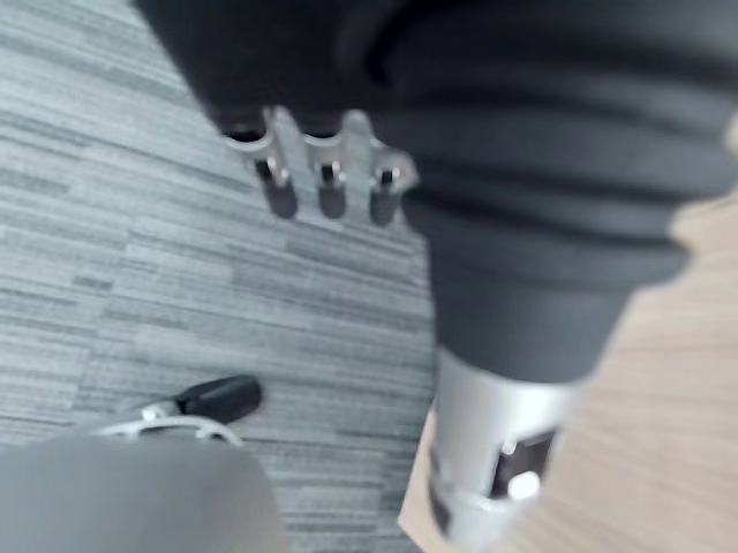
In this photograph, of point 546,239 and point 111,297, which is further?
point 111,297

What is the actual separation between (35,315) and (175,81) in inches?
17.02

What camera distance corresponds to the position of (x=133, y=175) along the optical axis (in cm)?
55.9

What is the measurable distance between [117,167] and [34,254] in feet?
0.56

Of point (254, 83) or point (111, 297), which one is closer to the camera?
point (254, 83)

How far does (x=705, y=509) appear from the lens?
0.519 feet

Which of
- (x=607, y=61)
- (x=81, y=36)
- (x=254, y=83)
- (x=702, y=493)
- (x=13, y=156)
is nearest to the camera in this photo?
(x=607, y=61)

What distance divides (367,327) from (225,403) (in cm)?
26.3

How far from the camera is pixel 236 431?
0.55 m

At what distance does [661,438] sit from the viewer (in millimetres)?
182

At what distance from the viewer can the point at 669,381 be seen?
187mm

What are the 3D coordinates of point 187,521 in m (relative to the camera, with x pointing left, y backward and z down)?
(0.061, -0.110, 0.075)

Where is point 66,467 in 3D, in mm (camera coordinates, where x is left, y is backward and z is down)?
(104, -115, 61)

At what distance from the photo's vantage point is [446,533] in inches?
3.12

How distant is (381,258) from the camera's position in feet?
2.23

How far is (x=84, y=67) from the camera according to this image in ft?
1.84

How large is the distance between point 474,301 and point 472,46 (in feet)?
0.11

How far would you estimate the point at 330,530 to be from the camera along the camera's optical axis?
1.869ft

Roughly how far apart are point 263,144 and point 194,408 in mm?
466

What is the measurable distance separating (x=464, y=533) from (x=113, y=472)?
0.381 feet

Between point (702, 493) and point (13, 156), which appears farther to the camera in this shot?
point (13, 156)

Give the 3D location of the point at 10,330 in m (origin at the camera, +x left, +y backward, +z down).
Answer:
(0.504, -0.473, 0.065)

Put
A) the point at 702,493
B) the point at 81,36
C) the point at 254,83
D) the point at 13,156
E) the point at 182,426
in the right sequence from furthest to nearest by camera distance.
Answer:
the point at 81,36 → the point at 13,156 → the point at 182,426 → the point at 702,493 → the point at 254,83
